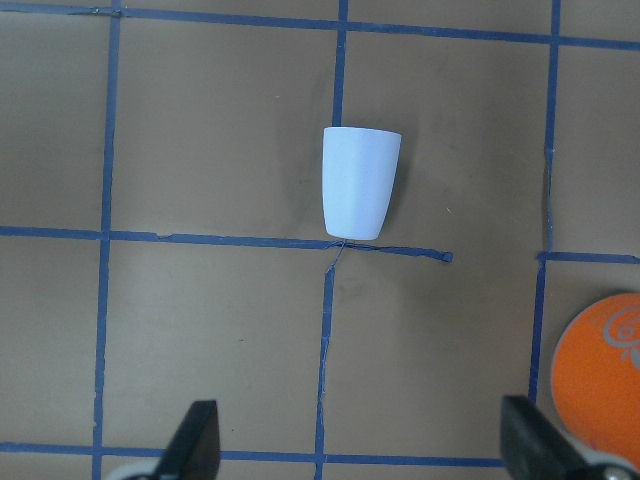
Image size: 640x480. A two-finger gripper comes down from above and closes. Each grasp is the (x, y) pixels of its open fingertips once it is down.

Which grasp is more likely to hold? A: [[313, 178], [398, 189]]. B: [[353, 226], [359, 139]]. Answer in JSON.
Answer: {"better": "A", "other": "too_narrow"}

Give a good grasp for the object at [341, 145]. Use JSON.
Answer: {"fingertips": [[312, 182], [399, 191]]}

